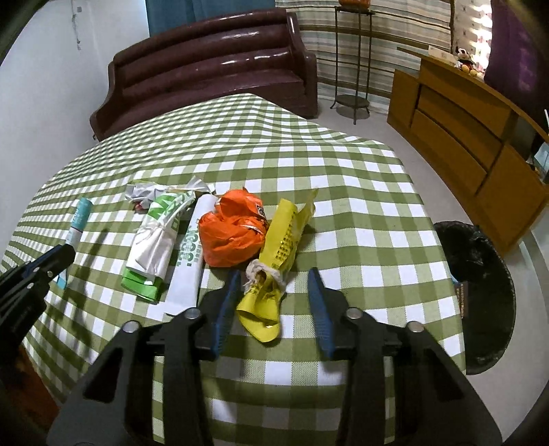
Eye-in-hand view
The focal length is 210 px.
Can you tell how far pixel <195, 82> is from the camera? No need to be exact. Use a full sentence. From the lens, pixel <195, 82> is about 141 cm away.
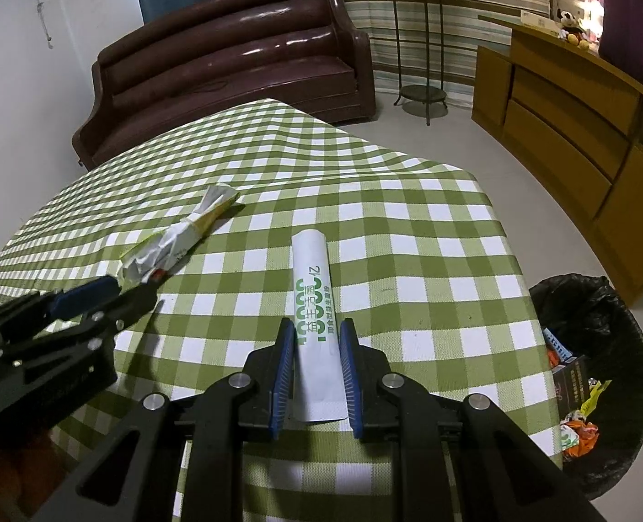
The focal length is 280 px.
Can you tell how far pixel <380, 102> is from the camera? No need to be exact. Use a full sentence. From the lens, pixel <380, 102> is about 160 cm away.
